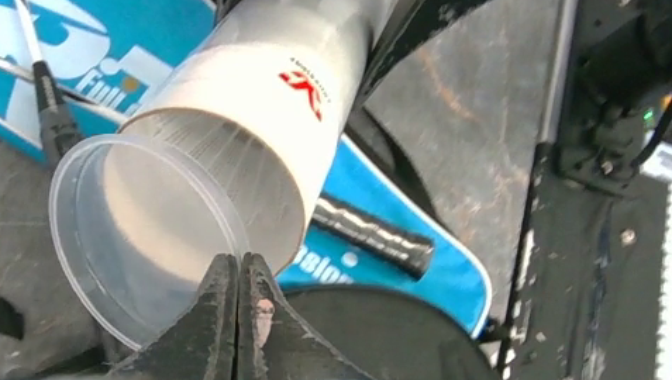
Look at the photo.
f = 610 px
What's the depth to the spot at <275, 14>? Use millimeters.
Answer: 222 mm.
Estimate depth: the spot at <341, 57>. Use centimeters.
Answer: 22.5 cm.
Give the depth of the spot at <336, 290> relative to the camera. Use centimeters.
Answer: 38.1 cm.
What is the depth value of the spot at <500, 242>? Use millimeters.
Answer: 467 mm.
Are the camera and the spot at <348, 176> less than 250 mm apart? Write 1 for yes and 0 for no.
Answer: 0
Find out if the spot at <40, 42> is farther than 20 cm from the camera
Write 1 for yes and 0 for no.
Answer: 1
